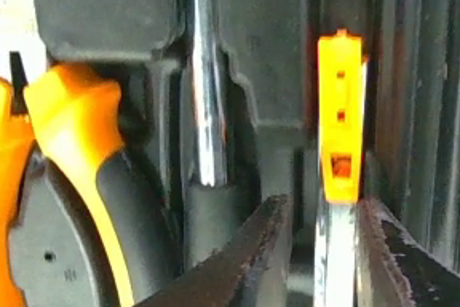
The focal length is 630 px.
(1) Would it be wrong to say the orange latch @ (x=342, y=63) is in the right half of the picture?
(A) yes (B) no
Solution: (B) no
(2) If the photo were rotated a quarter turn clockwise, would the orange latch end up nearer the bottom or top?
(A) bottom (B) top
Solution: (A) bottom
